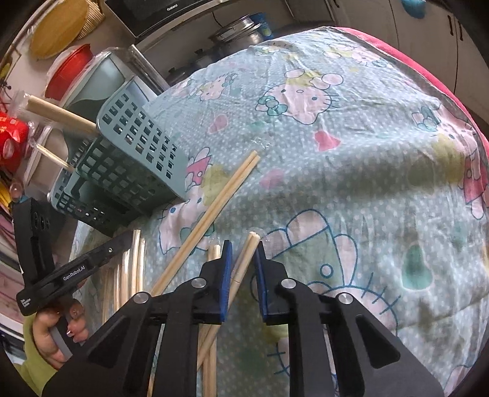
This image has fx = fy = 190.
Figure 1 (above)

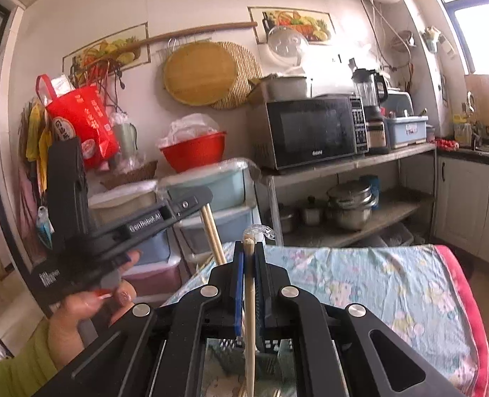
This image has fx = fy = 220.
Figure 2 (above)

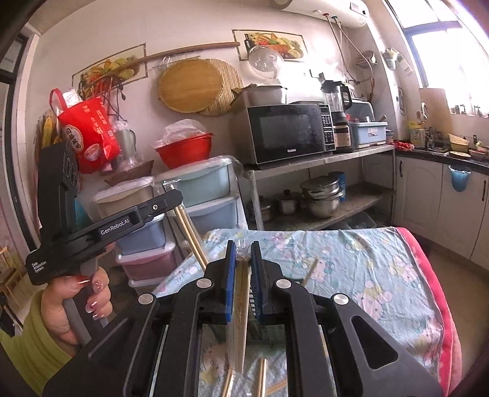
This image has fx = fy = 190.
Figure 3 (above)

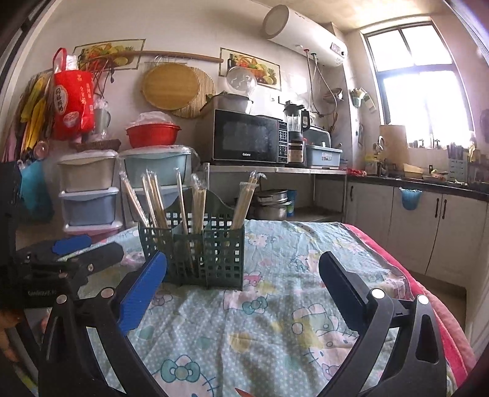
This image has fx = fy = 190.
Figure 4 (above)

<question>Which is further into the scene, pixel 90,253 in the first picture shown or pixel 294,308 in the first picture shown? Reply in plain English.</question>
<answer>Ranking pixel 90,253 in the first picture shown and pixel 294,308 in the first picture shown by depth, the farther comes out as pixel 90,253 in the first picture shown.</answer>
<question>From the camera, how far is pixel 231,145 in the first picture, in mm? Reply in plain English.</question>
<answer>The camera depth at pixel 231,145 in the first picture is 191 mm.</answer>
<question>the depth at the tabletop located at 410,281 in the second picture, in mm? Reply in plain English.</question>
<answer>The tabletop located at 410,281 in the second picture has a depth from the camera of 391 mm.</answer>
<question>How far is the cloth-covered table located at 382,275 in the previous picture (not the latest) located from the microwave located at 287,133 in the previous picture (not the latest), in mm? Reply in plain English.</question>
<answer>As the crow flies, the cloth-covered table located at 382,275 in the previous picture (not the latest) to the microwave located at 287,133 in the previous picture (not the latest) is 695 mm.</answer>
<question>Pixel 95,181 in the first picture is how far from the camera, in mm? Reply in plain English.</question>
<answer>Pixel 95,181 in the first picture appears at a camera distance of 143 mm.</answer>
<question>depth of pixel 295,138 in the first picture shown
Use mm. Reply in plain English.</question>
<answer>From the lens, pixel 295,138 in the first picture shown is about 157 mm away.</answer>
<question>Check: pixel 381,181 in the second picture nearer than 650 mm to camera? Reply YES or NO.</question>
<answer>NO</answer>
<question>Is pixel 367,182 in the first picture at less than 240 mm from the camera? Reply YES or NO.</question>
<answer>YES</answer>
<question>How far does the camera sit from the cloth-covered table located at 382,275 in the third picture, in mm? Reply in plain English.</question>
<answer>The z-distance from the camera to the cloth-covered table located at 382,275 in the third picture is 351 mm.</answer>
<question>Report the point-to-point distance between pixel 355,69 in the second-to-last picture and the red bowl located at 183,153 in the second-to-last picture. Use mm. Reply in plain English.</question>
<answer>Measured point to point, pixel 355,69 in the second-to-last picture and the red bowl located at 183,153 in the second-to-last picture are 1673 mm apart.</answer>
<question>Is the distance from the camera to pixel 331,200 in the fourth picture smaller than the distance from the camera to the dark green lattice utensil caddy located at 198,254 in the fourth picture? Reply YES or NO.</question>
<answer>NO</answer>
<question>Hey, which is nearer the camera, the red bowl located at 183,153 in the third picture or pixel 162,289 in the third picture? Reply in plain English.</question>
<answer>Out of the red bowl located at 183,153 in the third picture and pixel 162,289 in the third picture, closest to the camera is pixel 162,289 in the third picture.</answer>
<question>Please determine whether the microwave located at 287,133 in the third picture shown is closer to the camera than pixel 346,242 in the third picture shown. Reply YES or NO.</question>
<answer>NO</answer>
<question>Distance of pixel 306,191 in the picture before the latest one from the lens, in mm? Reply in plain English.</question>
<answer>The depth of pixel 306,191 in the picture before the latest one is 1004 mm.</answer>
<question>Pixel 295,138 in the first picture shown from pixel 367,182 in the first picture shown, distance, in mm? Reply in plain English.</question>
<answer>The segment joining pixel 295,138 in the first picture shown and pixel 367,182 in the first picture shown has a length of 76 mm.</answer>
